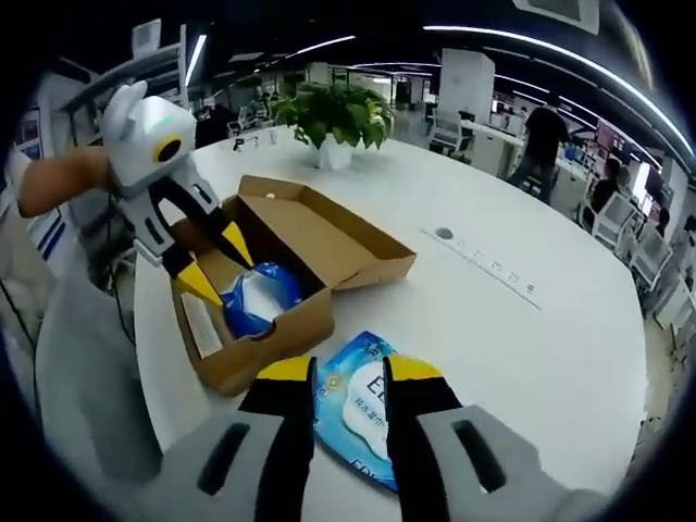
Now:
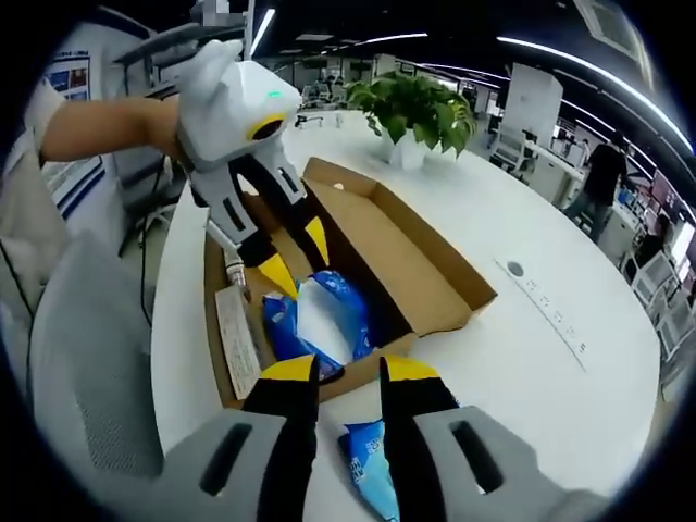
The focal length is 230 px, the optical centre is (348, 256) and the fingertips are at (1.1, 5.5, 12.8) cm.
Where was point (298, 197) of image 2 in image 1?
[213, 207]
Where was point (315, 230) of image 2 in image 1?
[233, 233]
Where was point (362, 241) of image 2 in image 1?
[288, 234]
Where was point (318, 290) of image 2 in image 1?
[259, 278]
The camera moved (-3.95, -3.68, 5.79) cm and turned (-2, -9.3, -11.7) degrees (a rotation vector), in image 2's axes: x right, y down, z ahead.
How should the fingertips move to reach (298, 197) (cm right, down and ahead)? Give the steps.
In image 1: (213, 207)
Lens distortion: too large to triangulate
Depth by eye ≈ 19.5 cm
Right of the camera ≈ -4.4 cm
Down from the camera ≈ -5.3 cm
Offset = (right, down, depth) − fingertips = (-4.4, -5.3, 19.5) − (1.1, 5.5, 12.8) = (-5.5, -10.8, 6.7) cm
Between the fingers? no
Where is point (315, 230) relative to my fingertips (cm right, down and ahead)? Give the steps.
In image 1: (233, 233)
Lens distortion: too large to triangulate
Depth by eye ≈ 20.7 cm
Right of the camera ≈ -3.0 cm
Down from the camera ≈ -2.5 cm
Offset = (right, down, depth) − fingertips = (-3.0, -2.5, 20.7) − (1.1, 5.5, 12.8) = (-4.1, -8.0, 7.9) cm
Between the fingers? no
